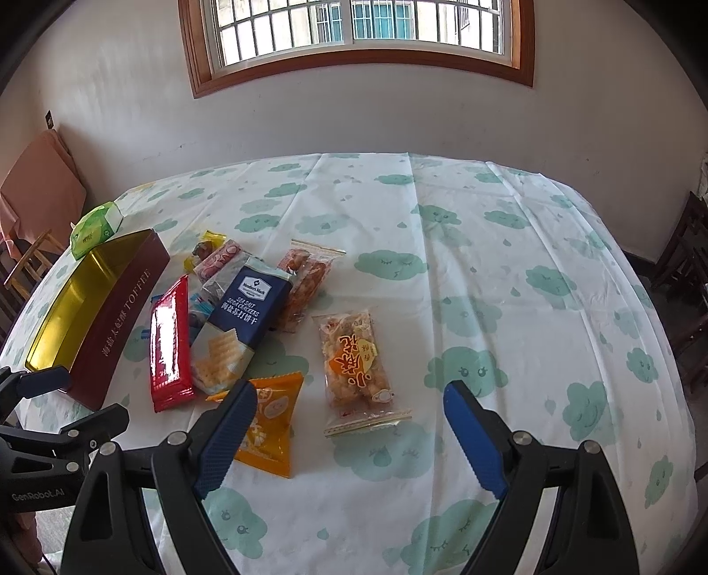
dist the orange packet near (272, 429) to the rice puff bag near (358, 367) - 70 mm
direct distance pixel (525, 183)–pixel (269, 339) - 521 mm
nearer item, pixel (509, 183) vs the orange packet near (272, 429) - The orange packet near (272, 429)
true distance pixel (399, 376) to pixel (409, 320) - 52 mm
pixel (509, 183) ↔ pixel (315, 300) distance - 420 mm
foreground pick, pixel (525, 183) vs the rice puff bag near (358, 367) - The rice puff bag near (358, 367)
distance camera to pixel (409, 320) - 223 mm
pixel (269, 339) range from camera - 220 mm
